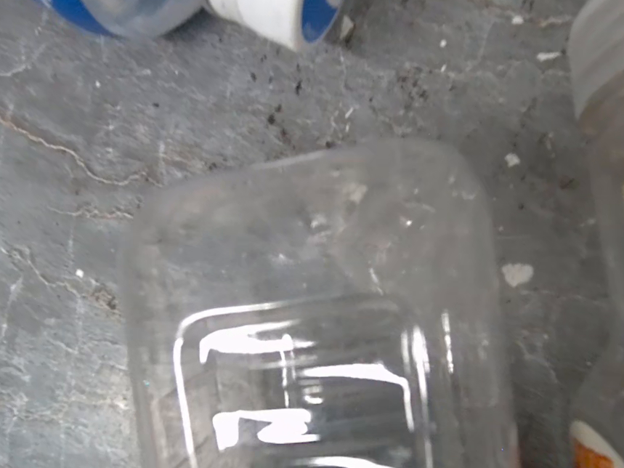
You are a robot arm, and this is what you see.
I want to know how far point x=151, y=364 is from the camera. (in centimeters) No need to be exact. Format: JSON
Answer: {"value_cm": 14}
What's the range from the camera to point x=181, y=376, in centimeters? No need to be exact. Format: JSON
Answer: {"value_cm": 13}
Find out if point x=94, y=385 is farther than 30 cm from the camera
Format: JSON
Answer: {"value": false}
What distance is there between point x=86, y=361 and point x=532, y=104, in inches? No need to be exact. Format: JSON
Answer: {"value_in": 5}
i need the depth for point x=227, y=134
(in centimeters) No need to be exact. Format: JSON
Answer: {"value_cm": 14}
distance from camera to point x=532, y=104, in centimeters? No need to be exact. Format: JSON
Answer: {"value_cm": 13}
